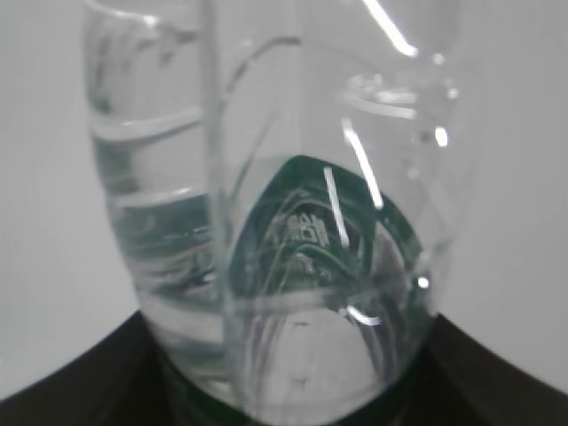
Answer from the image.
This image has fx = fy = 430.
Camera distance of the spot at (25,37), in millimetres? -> 277 millimetres
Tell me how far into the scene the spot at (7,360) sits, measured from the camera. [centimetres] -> 27.7 centimetres
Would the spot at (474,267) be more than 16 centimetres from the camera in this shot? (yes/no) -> yes
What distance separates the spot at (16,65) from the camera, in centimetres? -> 27.1 centimetres
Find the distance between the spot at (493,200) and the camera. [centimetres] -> 27.3 centimetres
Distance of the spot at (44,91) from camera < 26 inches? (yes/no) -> yes
